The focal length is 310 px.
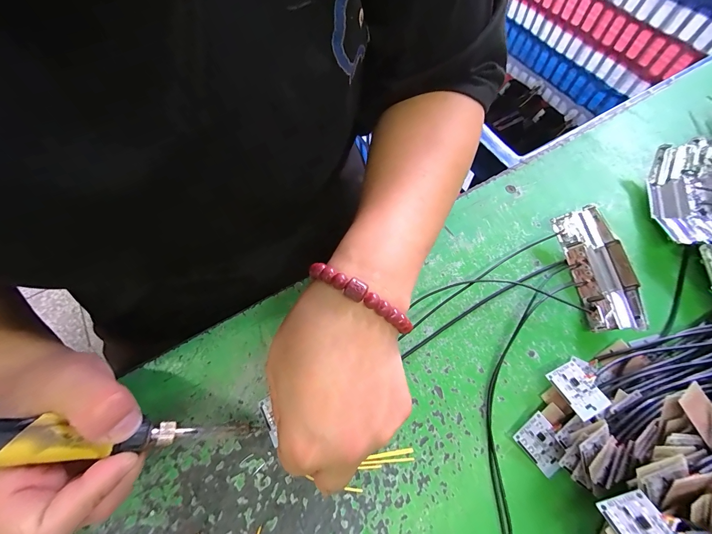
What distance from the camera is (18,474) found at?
13.7 cm

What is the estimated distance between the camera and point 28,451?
0.14 metres

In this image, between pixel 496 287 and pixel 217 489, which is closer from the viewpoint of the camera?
pixel 217 489

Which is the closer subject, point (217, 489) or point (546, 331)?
point (217, 489)

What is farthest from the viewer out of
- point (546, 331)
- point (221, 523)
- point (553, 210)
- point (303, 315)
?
point (553, 210)

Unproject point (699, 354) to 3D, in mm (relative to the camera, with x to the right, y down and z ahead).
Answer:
(244, 62, 219)

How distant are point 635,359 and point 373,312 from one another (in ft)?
0.68

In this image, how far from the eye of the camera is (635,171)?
29.6cm

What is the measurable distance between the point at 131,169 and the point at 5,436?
13.8 cm

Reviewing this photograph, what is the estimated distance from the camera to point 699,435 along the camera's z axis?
17.4cm

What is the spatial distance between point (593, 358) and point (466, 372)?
3.65 inches

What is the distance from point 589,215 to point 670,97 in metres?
0.23

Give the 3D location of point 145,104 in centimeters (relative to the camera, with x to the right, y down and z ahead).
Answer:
(-10.9, -8.4, 16.1)

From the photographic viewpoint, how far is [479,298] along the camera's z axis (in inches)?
9.81

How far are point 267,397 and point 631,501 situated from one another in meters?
0.21

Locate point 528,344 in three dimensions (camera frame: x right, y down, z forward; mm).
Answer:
(129, 58, 232)

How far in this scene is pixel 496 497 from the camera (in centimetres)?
19.4

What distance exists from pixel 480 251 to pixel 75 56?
28.0cm

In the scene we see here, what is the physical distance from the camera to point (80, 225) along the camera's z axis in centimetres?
17.8

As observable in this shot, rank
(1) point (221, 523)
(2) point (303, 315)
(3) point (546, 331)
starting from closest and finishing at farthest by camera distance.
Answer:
(2) point (303, 315) → (1) point (221, 523) → (3) point (546, 331)

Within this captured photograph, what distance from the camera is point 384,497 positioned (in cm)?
19.5

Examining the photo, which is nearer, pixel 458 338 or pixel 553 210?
pixel 458 338

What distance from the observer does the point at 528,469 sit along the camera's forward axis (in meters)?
0.20
